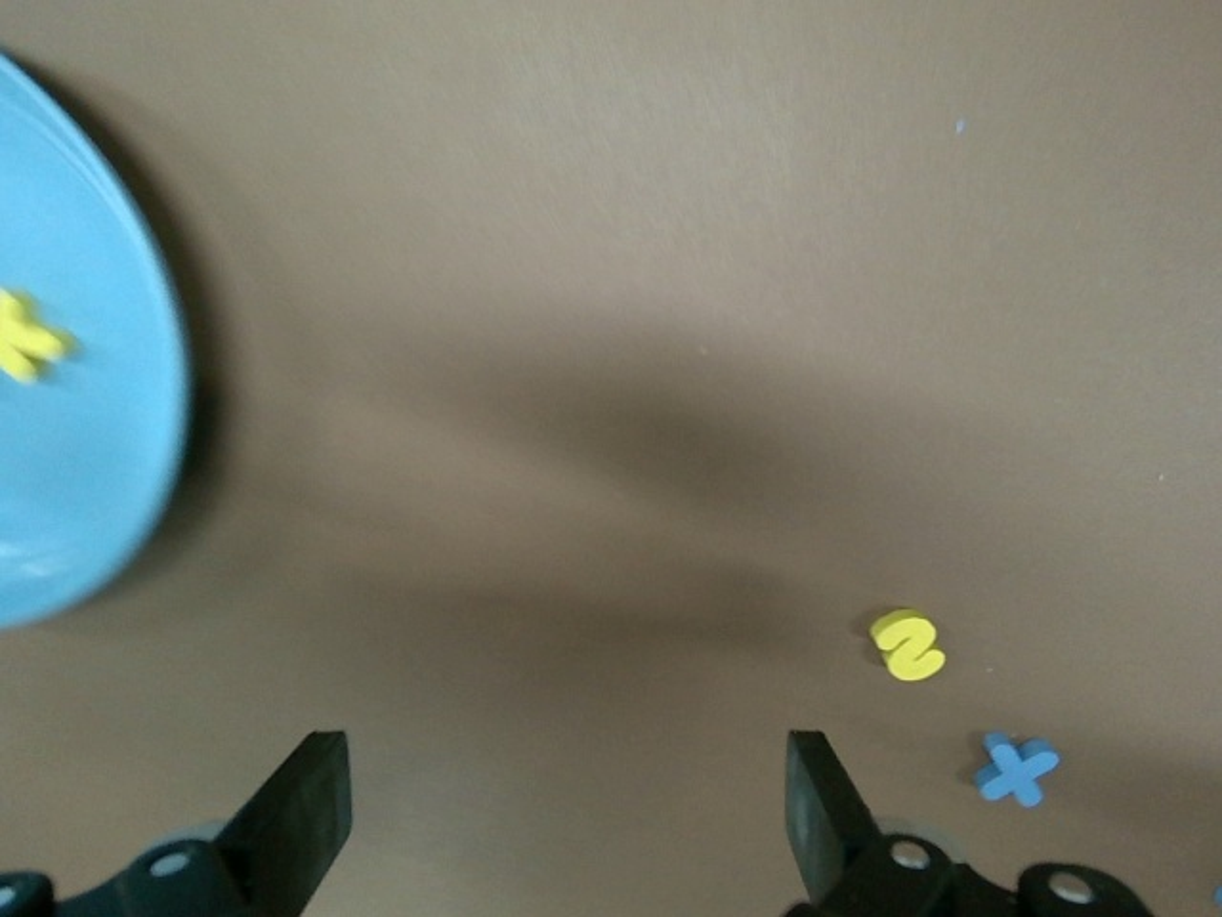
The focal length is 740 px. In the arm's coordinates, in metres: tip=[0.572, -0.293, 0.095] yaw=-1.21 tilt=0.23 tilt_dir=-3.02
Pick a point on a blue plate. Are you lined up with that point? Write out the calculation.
Blue plate: at (90, 434)
Going straight down, the gripper lands at: (602, 556)
Offset right in the image ≈ -0.170 m
Offset up in the image ≈ 0.048 m
Image right, in the arm's axes = (cos(yaw), sin(yaw)) = (cos(-1.21), sin(-1.21)) = (0.353, -0.936)
Image up, in the arm's axes = (-sin(yaw), cos(yaw)) = (0.936, 0.353)
Move = offset right * image right + offset up * image up = -0.170 * (0.353, -0.936) + 0.048 * (0.936, 0.353) = (-0.015, 0.176) m
New position = tip + move = (0.572, -0.293) + (-0.015, 0.176) = (0.557, -0.117) m
Length of the move = sqrt((-0.015)^2 + 0.176^2) = 0.177 m
Lined up (within 0.02 m)? 0.177 >= 0.02, so no
